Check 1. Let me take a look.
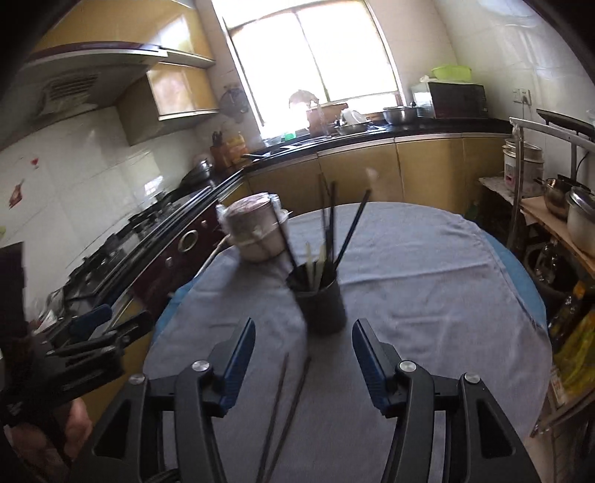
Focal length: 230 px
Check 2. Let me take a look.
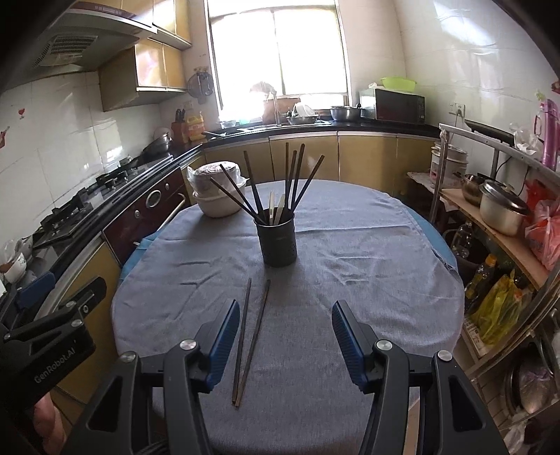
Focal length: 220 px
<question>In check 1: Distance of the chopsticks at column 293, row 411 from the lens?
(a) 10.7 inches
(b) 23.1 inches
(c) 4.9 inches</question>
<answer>(a)</answer>
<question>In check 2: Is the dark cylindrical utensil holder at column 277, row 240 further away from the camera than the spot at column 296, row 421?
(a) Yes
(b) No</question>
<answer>(a)</answer>
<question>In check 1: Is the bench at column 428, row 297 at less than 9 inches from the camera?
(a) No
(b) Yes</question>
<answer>(a)</answer>
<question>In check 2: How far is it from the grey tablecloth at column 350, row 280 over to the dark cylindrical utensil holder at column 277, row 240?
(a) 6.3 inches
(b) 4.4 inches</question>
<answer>(a)</answer>
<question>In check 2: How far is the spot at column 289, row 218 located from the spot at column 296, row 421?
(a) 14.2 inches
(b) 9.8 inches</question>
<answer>(a)</answer>
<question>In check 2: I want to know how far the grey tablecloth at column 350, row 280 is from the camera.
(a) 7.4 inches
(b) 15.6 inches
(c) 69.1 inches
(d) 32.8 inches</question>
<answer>(b)</answer>
